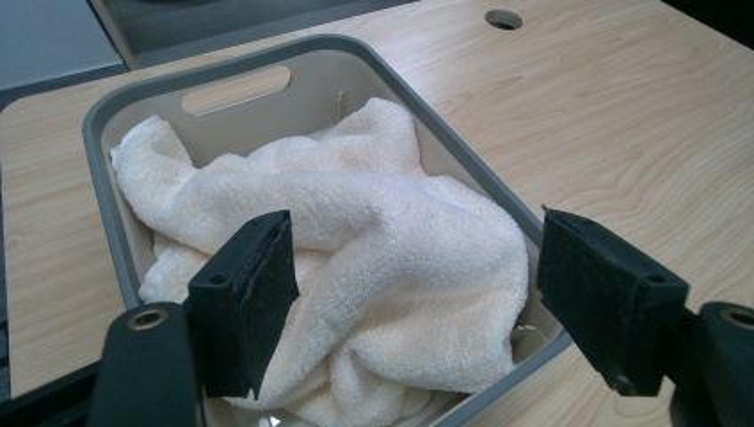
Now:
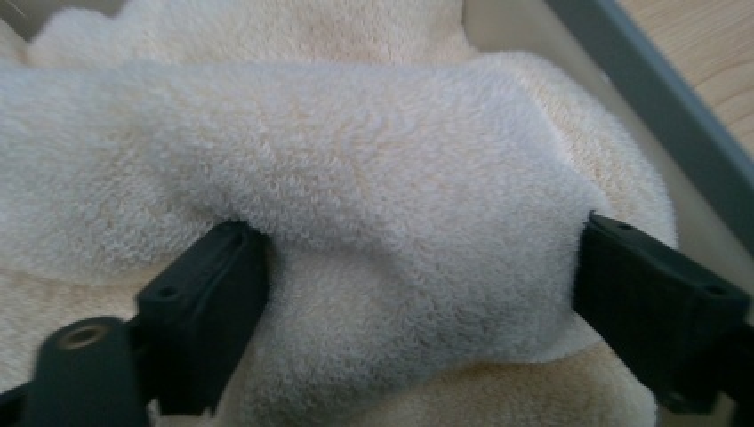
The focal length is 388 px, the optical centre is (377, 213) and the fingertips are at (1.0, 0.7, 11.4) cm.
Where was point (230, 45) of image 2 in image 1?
[312, 167]
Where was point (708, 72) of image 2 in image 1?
[568, 193]
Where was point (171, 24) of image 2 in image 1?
[283, 159]
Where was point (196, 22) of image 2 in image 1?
[296, 158]
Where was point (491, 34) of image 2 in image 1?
[434, 168]
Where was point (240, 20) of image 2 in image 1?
[317, 157]
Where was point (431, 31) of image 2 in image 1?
[404, 165]
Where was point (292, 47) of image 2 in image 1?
[339, 169]
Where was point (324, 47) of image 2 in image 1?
[349, 169]
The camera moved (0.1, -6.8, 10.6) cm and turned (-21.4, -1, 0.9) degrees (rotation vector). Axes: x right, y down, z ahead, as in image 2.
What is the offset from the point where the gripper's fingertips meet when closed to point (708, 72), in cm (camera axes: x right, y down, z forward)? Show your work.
Match in image 1: (568, 193)
Lens distortion: small
Corrected for the turn = (568, 193) rotated by (21.4, 1, -0.9) degrees = (594, 33)
Disparity in x = 594 - 708 = -114 px
Pixels from centre = 594 - 377 = 217 px
Depth = (focal length * move right - pixels from centre * move ahead) / disparity = (388 * 0.1 - 217 * 10.6) / (-114) = (38.8 - 2300.2) / (-114) = -2261.4 / (-114) = 19.8 cm
Right of the camera: about 17.1 cm
Down from the camera: about -7.3 cm
Offset = (right, down, depth) - fingertips = (17.1, -7.3, 19.8) - (1.0, 0.7, 11.4) = (16.1, -8.0, 8.4) cm
Between the fingers? no
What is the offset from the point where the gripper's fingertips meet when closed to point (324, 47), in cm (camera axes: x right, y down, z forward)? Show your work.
Match in image 1: (349, 169)
Lens distortion: small
Corrected for the turn = (349, 169) rotated by (21.4, 1, -0.9) degrees = (351, 8)
Disparity in y = 8 - 47 = -39 px
Pixels from centre = 8 - 213 = -205 px
Depth = (focal length * move down - pixels from centre * move ahead) / disparity = (388 * (-6.8) - (-205) * 10.6) / (-39) = (-2638.4 - (-2173)) / (-39) = -465.4 / (-39) = 11.9 cm
Right of the camera = (x - centre x) * depth / focal length = (324 - 377) * 11.9 / 388 = -1.6 cm
Down from the camera = (y - centre y) * depth / focal length = (47 - 213) * 11.9 / 388 = -5.1 cm
Offset = (right, down, depth) - fingertips = (-1.6, -5.1, 11.9) - (1.0, 0.7, 11.4) = (-2.6, -5.8, 0.5) cm
Between the fingers? no
